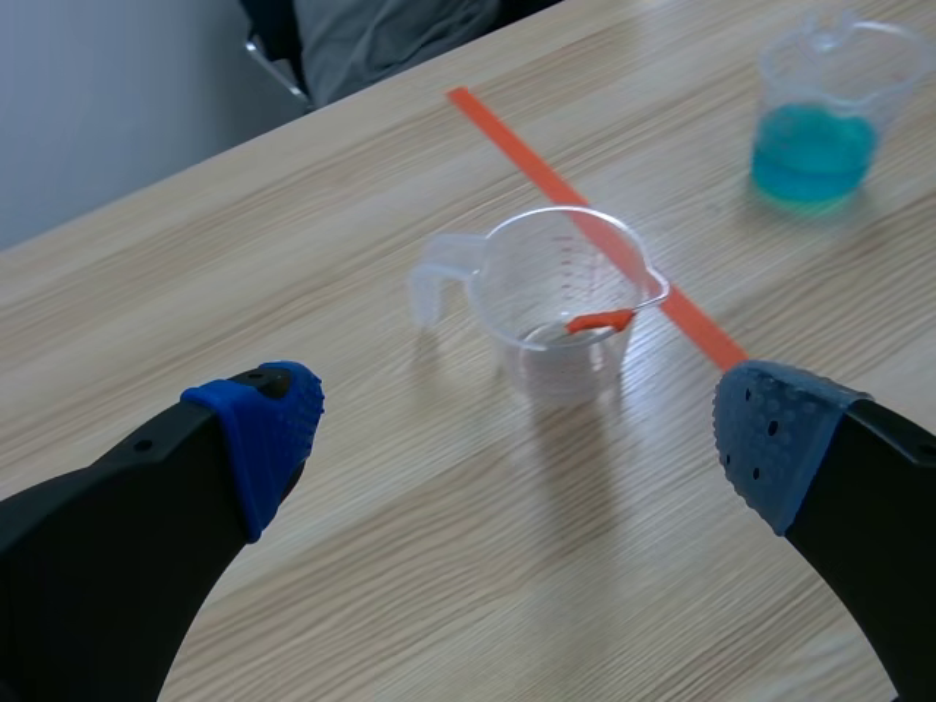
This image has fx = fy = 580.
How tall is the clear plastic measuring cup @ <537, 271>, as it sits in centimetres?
8.3
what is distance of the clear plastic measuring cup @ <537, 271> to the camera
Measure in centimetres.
34.5
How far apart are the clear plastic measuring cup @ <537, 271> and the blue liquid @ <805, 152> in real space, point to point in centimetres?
19.7
